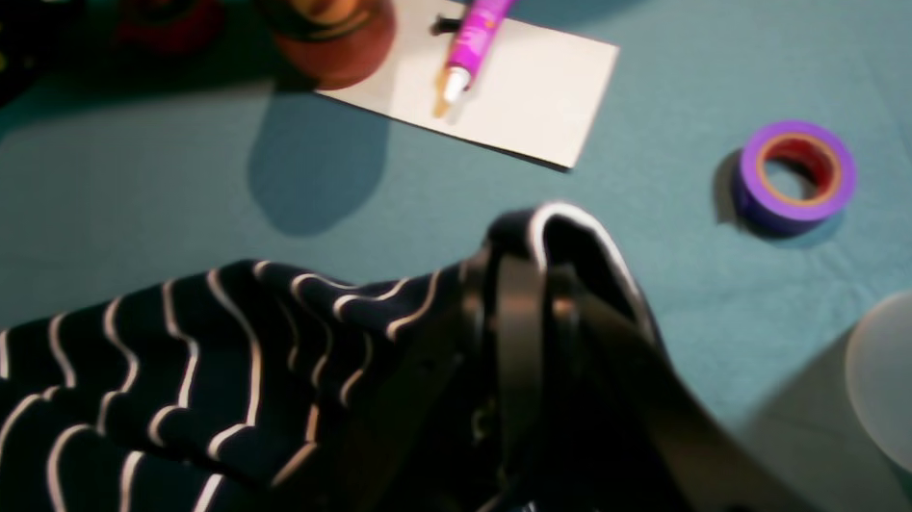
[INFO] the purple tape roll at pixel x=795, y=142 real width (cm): 5
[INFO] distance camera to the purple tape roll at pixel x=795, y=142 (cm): 24
